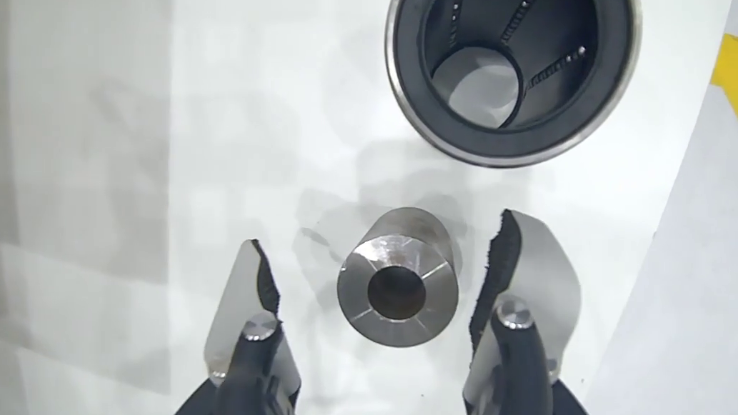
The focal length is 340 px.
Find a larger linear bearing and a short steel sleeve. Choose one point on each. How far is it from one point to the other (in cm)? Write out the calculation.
Larger linear bearing: at (516, 38), depth ≈ 10.1 cm
Short steel sleeve: at (396, 296), depth ≈ 10.6 cm
Offset across the image ≈ 8.8 cm
Depth offset = 10.6 − 10.1 = 0.5 cm
Straight-line distance = √(offset across the image² + depth offset²) = √(8.8² + 0.5²) = 8.8 cm
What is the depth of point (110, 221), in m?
0.170
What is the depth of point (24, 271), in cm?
18.7
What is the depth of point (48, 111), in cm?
16.0
